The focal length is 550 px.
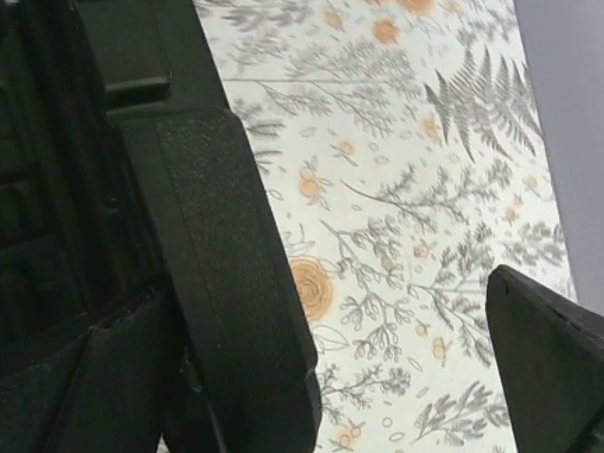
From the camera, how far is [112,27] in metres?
0.128

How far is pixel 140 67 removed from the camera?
0.129m

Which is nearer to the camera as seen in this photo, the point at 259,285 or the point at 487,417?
the point at 259,285

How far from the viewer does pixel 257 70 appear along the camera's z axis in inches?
14.12

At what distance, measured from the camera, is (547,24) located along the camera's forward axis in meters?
0.498

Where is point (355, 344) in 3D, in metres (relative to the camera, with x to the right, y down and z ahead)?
(0.034, 0.074, 0.346)

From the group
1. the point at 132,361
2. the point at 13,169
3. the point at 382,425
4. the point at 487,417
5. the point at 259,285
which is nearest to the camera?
the point at 132,361

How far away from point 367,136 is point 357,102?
0.025m

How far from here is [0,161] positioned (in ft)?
0.857

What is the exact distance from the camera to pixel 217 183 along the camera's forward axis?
0.433 ft

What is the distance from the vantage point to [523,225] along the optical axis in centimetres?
43.1

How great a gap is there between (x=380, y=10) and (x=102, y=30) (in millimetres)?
330

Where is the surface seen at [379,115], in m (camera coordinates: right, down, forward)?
(0.056, -0.081, 0.392)

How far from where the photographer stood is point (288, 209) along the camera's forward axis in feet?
1.138

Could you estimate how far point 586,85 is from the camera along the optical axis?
0.471 meters

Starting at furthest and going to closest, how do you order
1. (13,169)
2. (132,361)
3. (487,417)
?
(487,417)
(13,169)
(132,361)

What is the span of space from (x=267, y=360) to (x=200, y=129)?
5.7 cm

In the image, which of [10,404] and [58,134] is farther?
[58,134]

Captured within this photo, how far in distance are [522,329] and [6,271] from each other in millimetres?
228

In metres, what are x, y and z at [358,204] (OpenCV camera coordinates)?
(0.039, -0.015, 0.369)

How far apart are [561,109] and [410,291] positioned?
0.823ft

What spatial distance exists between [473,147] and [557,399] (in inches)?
13.82
